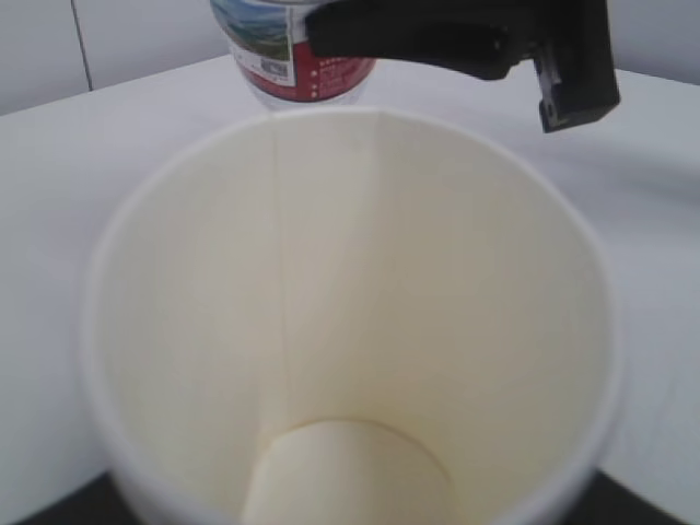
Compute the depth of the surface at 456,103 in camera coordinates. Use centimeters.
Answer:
42.9 cm.
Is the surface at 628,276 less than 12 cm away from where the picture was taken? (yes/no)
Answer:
No.
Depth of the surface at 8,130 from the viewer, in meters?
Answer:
0.325 m.
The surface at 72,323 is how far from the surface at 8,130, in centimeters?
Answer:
19.5 cm.
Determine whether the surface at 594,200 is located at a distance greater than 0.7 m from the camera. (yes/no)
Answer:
No.
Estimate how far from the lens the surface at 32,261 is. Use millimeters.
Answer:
221 mm.
